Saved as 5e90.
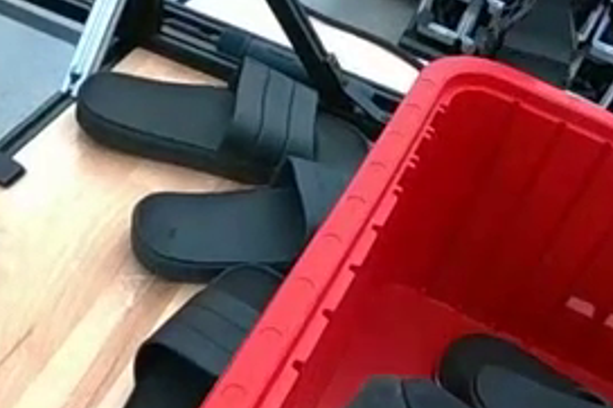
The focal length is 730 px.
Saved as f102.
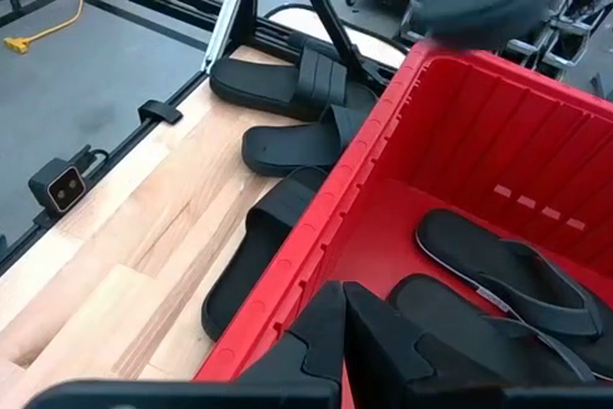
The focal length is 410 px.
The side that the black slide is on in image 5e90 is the left.
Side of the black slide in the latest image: right.
